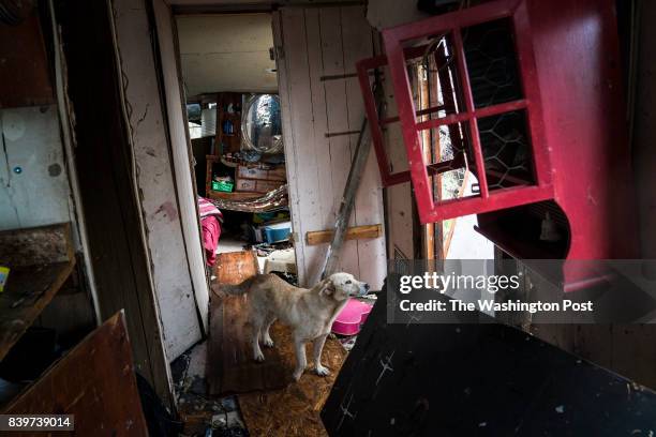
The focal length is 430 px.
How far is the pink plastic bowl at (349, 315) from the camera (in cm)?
295.5
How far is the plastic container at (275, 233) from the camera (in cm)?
561.7
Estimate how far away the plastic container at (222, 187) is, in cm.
646.9
